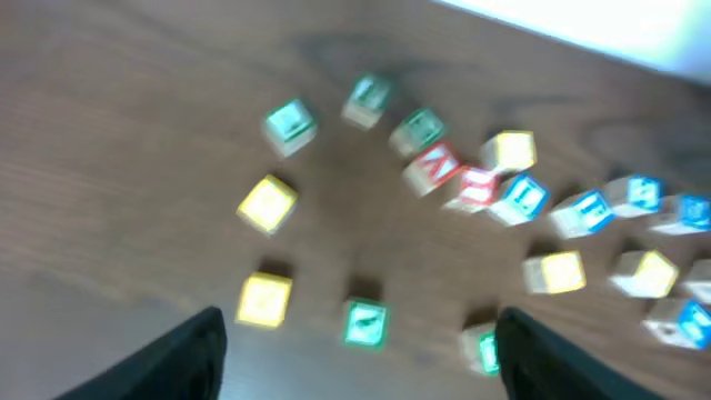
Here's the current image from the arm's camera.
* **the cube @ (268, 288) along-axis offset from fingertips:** 0.134 m.
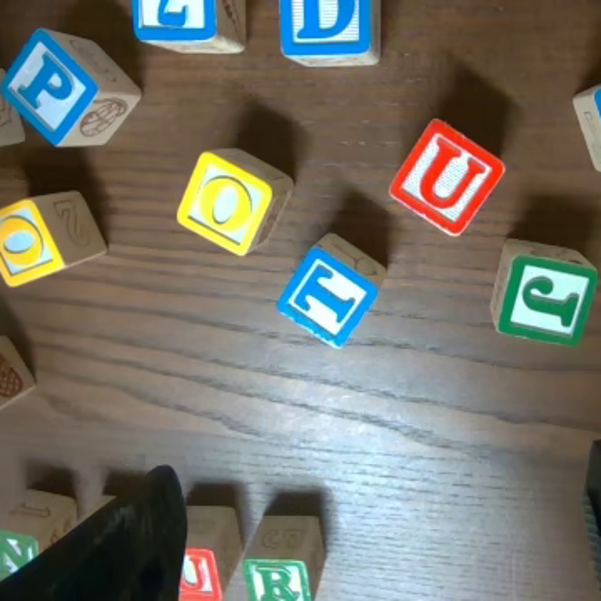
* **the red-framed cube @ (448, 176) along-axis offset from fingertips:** 0.114 m.
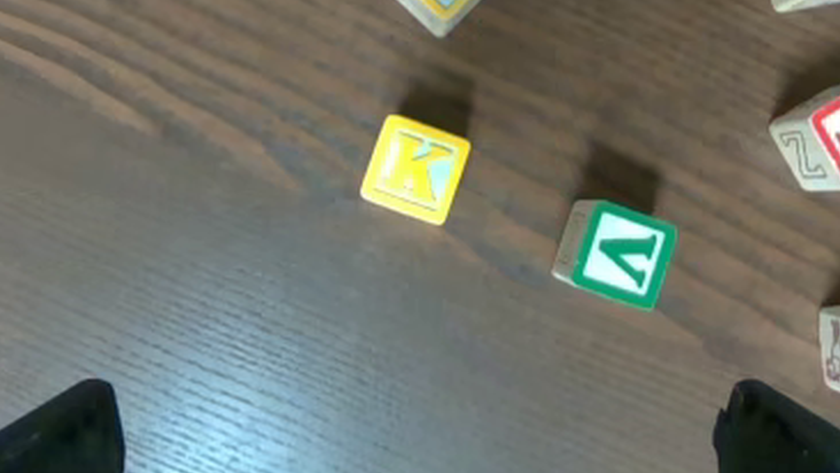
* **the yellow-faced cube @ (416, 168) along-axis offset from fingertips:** 0.153 m.
